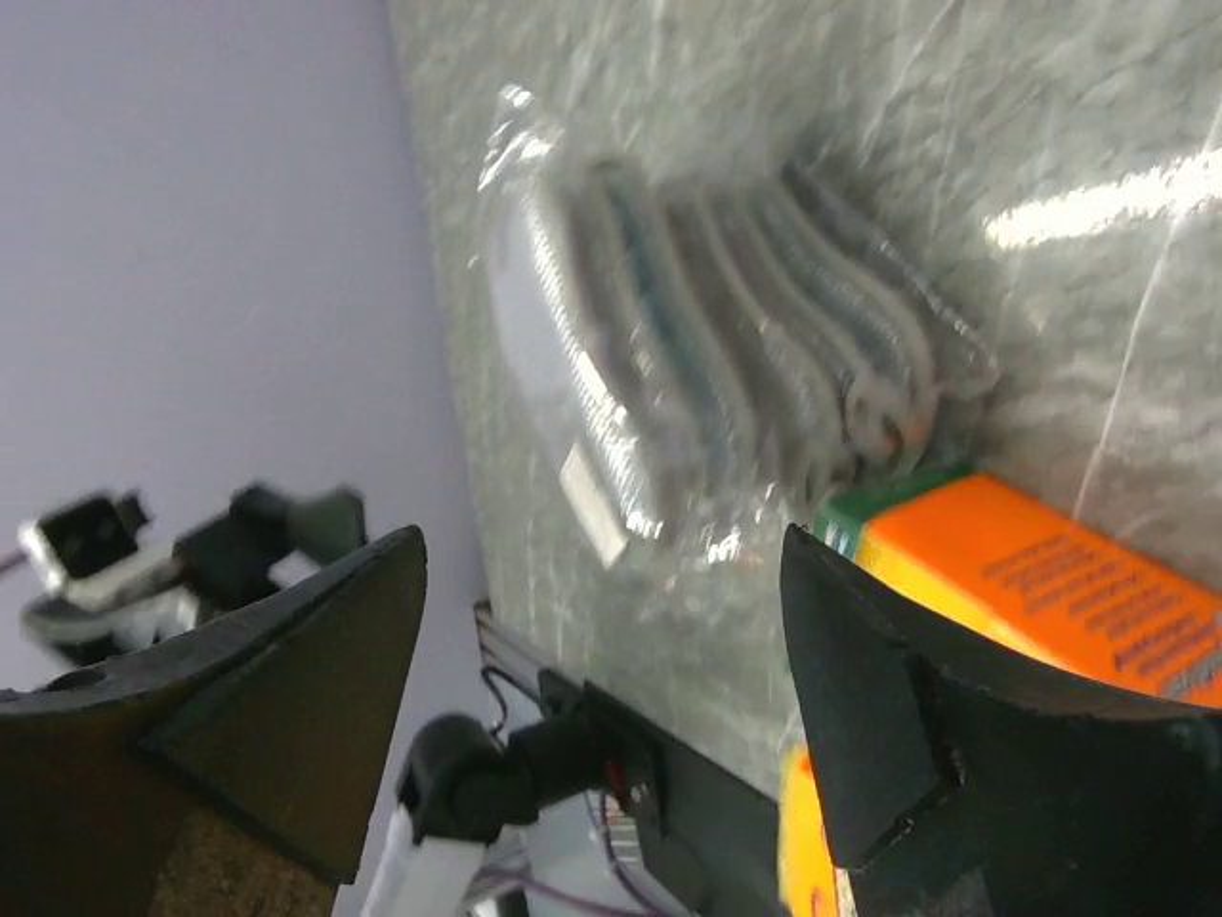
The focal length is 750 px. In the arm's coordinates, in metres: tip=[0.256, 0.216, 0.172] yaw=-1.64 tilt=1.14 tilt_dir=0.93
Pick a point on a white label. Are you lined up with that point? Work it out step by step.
White label: pixel (596, 514)
Spot straight below the gripper: (1088, 425)
Error right in the picture ≈ -0.095 m
Error up in the picture ≈ -0.043 m
Picture right, in the arm's axes = (cos(yaw), sin(yaw)) = (cos(-1.64), sin(-1.64)) = (-0.069, -0.998)
Picture up, in the arm's axes = (-sin(yaw), cos(yaw)) = (0.998, -0.069)
Move = error right × picture right + error up × picture up = -0.095 × (-0.069, -0.998) + (-0.043) × (0.998, -0.069) = (-0.036, 0.098) m
Goal = tip + move = (0.256, 0.216) + (-0.036, 0.098) = (0.220, 0.314) m
Length of the move = √((-0.036)² + 0.098²) = 0.104 m
Lined up (within 0.02 m)? 0.104 ≥ 0.02, so no
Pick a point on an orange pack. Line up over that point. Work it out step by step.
Orange pack: pixel (965, 545)
Spot straight below the gripper: (1088, 425)
Error right in the picture ≈ -0.001 m
Error up in the picture ≈ -0.029 m
Picture right, in the arm's axes = (cos(yaw), sin(yaw)) = (cos(-1.64), sin(-1.64)) = (-0.069, -0.998)
Picture up, in the arm's axes = (-sin(yaw), cos(yaw)) = (0.998, -0.069)
Move = error right × picture right + error up × picture up = -0.001 × (-0.069, -0.998) + (-0.029) × (0.998, -0.069) = (-0.029, 0.003) m
Goal = tip + move = (0.256, 0.216) + (-0.029, 0.003) = (0.227, 0.219) m
Length of the move = √((-0.029)² + 0.003²) = 0.029 m
Lined up before the move (within 0.02 m)? 0.029 ≥ 0.02, so no
